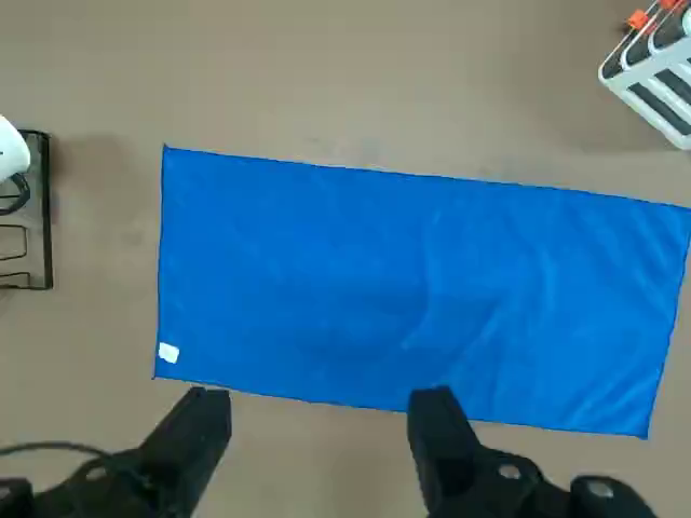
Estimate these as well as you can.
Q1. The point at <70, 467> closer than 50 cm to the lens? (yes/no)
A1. no

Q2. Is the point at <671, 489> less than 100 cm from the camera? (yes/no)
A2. yes

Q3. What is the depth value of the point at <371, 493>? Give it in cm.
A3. 63.9 cm

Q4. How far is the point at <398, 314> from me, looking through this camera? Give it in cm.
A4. 59.9 cm

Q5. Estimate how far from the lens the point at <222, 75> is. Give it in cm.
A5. 57.2 cm

